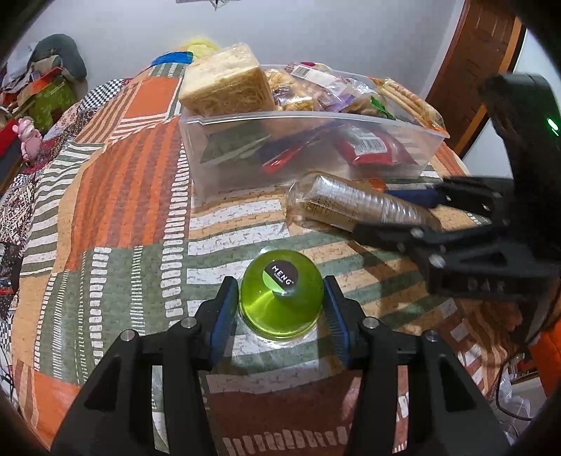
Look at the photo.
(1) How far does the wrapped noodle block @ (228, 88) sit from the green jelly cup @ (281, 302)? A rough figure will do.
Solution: The distance is about 12 centimetres.
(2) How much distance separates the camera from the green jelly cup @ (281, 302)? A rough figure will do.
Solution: It's roughly 10 centimetres from the lens.
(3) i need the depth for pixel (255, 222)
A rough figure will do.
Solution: Maybe 16 centimetres.
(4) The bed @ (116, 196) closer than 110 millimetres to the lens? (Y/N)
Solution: N
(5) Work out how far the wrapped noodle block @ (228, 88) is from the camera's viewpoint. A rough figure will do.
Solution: Approximately 11 centimetres.
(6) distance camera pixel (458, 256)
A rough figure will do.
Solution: 7 centimetres.
